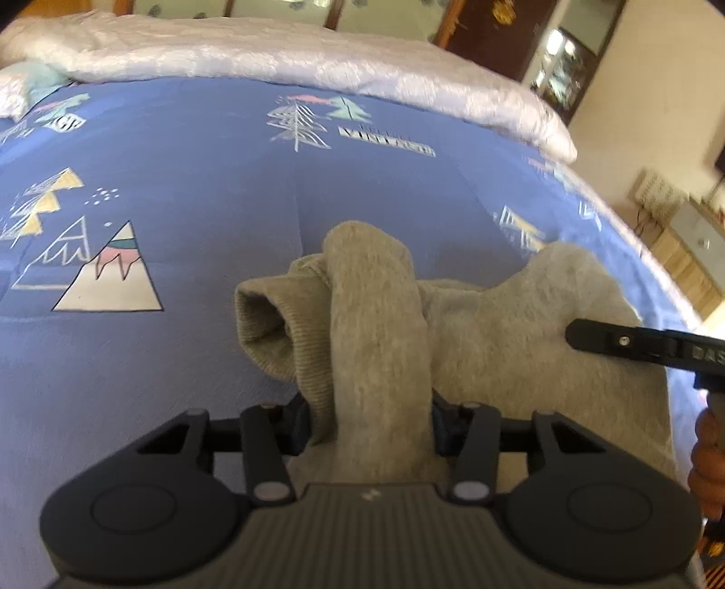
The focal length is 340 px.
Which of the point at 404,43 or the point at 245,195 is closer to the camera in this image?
the point at 245,195

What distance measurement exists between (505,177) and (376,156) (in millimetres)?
271

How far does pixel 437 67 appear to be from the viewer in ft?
2.73

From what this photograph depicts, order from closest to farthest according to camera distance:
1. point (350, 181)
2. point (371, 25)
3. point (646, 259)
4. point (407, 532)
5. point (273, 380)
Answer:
point (407, 532) < point (273, 380) < point (350, 181) < point (646, 259) < point (371, 25)

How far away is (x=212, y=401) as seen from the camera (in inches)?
6.14

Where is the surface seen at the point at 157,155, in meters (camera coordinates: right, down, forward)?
(-0.240, -0.179, 0.295)

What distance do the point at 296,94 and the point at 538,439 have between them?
0.70 meters

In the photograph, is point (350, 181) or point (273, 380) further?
point (350, 181)

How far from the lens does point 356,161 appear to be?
0.40m

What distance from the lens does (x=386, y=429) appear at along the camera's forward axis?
0.333ft

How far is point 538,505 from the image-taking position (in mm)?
51

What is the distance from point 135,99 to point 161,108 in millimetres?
104

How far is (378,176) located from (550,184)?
0.49m

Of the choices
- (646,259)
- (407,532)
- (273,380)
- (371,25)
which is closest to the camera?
(407,532)

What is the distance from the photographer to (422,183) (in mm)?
410

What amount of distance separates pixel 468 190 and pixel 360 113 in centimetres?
28.4

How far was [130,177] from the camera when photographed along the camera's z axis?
0.26 metres

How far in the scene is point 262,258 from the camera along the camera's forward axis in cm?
23.6

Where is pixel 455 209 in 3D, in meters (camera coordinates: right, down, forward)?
(0.101, -0.126, 0.386)

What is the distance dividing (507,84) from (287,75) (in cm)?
65.9

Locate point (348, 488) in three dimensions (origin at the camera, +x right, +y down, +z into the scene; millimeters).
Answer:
(-5, 35, 62)

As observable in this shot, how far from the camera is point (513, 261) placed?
0.35 metres

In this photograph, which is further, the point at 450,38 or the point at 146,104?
the point at 450,38
